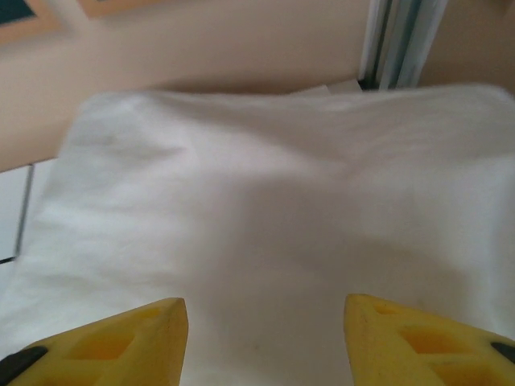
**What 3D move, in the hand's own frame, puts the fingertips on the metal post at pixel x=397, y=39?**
right: 12.0 centimeters, up: 7.2 centimeters, forward: 23.9 centimeters

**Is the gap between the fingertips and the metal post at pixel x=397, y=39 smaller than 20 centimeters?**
nope

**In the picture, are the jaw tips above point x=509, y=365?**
yep

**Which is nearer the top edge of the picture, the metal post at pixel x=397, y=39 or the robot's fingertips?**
the metal post at pixel x=397, y=39

